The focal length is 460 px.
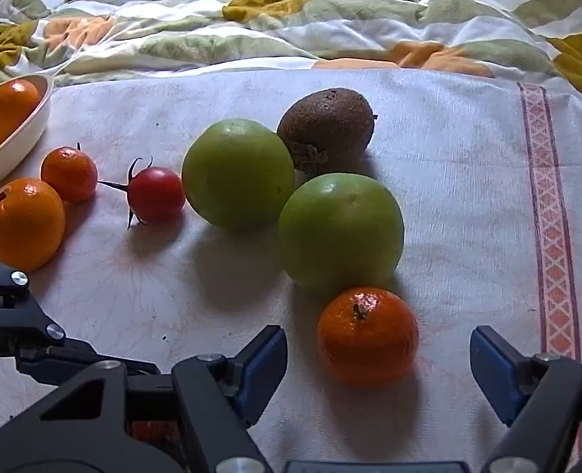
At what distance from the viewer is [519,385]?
8.9 centimetres

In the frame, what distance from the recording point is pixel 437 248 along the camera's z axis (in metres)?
0.209

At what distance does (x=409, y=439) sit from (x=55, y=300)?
0.193 metres

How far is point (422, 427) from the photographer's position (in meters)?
0.154

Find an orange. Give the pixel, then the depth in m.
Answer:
[23, 222], 0.229 m

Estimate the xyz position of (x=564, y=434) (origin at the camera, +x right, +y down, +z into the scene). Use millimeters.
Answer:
(42, 33, 60)

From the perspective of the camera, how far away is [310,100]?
0.244 metres

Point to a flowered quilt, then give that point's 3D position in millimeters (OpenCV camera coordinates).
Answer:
(306, 22), at (18, -401, 812)

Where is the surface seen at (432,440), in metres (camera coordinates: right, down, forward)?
(0.048, 0.074, 0.149)

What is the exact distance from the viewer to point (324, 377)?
0.579ft

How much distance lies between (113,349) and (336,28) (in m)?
0.725

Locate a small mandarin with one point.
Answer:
[369, 334]

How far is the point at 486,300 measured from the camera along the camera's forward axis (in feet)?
0.606

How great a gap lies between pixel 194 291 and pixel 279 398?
0.233ft

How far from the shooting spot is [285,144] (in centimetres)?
24.3

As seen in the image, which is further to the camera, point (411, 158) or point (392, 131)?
point (392, 131)

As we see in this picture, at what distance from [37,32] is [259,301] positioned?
1.257m

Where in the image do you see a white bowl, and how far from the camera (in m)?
(17, 150), 0.324 m

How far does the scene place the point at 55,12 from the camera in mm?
1205

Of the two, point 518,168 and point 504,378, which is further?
point 518,168
